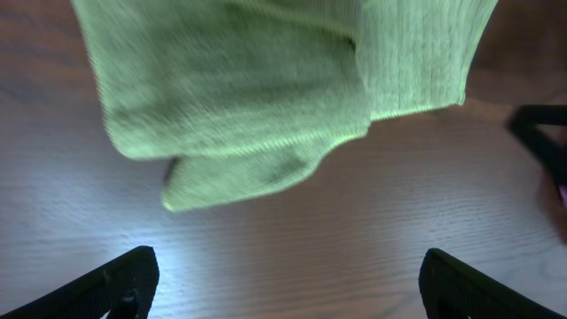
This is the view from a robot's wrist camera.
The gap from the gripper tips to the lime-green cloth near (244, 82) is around 0.107 metres.
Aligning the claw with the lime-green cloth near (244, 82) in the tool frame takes 0.022 metres to the left and 0.039 metres up.
